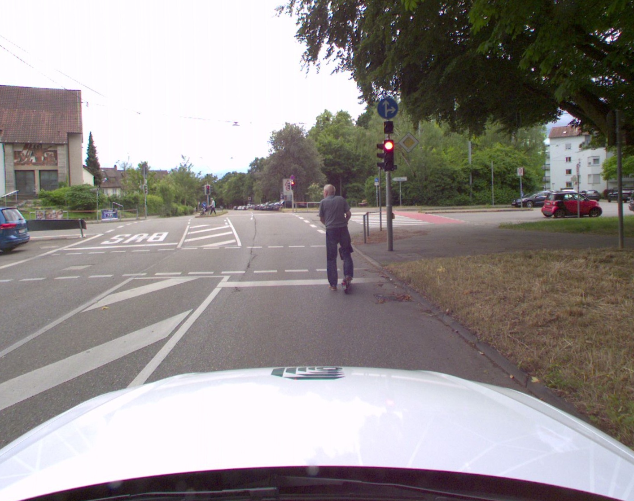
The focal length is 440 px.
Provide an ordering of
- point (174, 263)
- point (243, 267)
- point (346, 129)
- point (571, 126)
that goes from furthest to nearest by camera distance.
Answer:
point (346, 129) > point (571, 126) > point (174, 263) > point (243, 267)

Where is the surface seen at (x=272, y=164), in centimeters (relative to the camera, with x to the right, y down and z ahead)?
(-543, -1032, 5144)

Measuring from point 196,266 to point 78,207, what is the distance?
102 feet

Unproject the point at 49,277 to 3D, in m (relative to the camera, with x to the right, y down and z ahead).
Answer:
(-5.85, 0.56, 9.39)

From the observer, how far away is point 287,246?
1449 centimetres

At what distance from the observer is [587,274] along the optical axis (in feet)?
20.9

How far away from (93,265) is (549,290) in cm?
1012

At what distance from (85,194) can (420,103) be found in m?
30.6

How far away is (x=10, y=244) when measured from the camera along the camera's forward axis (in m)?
13.9

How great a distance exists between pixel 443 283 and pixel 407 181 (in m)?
38.8

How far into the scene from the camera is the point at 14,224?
14.1 metres

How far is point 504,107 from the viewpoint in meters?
15.3

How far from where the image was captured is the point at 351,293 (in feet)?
23.9

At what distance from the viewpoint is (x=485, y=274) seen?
22.4ft

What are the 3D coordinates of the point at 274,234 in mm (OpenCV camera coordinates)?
(-1870, -720, 18627)

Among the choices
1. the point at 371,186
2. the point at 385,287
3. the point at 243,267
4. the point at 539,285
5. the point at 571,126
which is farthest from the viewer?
the point at 371,186

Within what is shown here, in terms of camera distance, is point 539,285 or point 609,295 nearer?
point 609,295

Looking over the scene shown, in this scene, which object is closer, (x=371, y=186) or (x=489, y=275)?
(x=489, y=275)

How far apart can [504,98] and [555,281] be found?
11088 mm

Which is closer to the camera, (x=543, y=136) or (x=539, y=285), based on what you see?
(x=539, y=285)

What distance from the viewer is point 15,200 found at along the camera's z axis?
3831 cm

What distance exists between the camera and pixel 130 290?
764 cm

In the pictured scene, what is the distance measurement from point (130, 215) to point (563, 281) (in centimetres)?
4398
